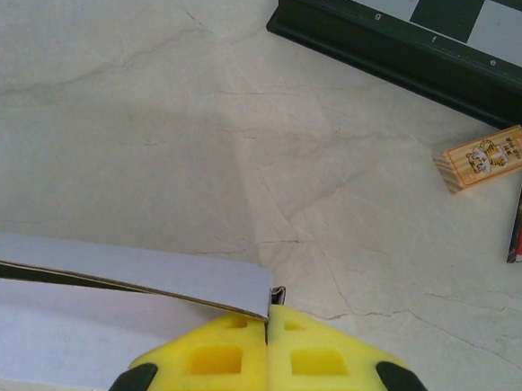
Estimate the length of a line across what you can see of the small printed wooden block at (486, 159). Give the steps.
Physical span ≈ 2.8 cm
Edges: (479, 138), (493, 177)
Span in pixels = √((493 − 479)² + (177 − 138)²) = 41 px
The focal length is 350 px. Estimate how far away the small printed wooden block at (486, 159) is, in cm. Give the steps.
Depth = focal length × physical span ÷ span in pixels = 350 × 2.8 ÷ 41 = 23.9 cm
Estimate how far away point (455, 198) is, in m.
0.243
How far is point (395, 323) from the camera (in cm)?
22.3
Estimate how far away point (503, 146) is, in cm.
23.6
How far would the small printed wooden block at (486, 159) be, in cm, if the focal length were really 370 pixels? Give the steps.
Depth = focal length × physical span ÷ span in pixels = 370 × 2.8 ÷ 41 = 25.3 cm
